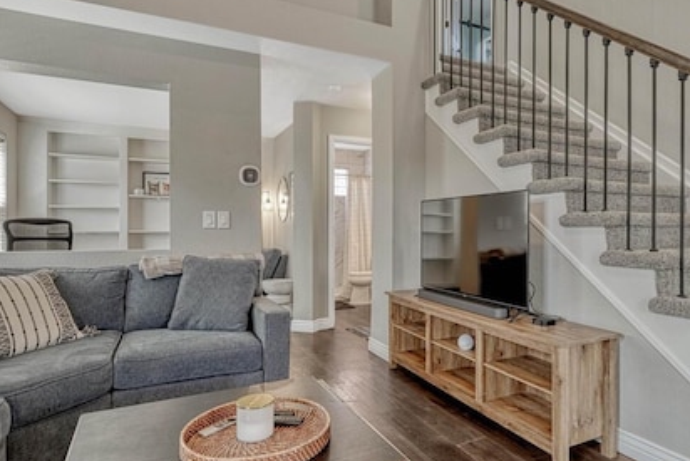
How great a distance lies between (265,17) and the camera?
319 centimetres

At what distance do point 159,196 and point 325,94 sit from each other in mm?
3218

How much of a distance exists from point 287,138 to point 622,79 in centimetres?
426

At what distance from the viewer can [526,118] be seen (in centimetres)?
331

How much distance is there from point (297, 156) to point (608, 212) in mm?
3484

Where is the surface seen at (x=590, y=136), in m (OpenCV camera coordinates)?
(1.90, -0.72, 3.29)

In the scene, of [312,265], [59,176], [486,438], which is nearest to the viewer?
[486,438]

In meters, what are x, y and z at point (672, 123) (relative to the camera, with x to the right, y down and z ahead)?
(2.20, -0.72, 2.80)

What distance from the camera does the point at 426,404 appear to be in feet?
9.15

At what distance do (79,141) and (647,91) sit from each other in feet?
22.3

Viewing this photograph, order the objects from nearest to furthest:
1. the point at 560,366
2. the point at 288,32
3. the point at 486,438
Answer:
the point at 560,366 < the point at 486,438 < the point at 288,32

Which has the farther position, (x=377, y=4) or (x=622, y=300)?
(x=377, y=4)

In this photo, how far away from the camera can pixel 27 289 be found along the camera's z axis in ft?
8.46

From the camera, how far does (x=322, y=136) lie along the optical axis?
17.0 feet

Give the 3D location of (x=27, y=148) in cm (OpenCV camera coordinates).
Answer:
(-398, -105, 632)

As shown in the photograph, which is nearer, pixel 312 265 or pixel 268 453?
pixel 268 453

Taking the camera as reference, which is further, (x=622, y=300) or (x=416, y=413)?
(x=416, y=413)

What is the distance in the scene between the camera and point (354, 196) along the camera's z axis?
6.76m

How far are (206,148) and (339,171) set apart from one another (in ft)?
10.8

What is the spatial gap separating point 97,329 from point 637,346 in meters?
2.92

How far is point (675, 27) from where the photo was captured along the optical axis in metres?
2.77

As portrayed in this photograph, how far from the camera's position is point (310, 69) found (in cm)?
401

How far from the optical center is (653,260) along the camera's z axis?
1.89 meters
